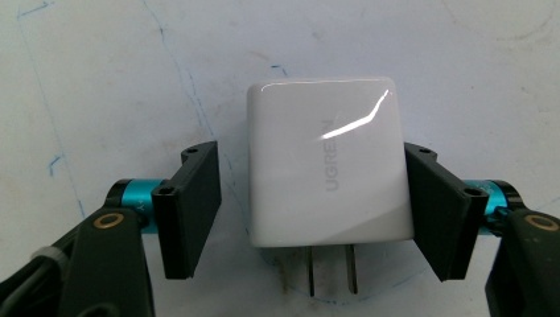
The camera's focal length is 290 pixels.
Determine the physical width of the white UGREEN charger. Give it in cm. 4.1 cm
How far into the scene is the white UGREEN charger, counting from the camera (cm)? 7.8 cm
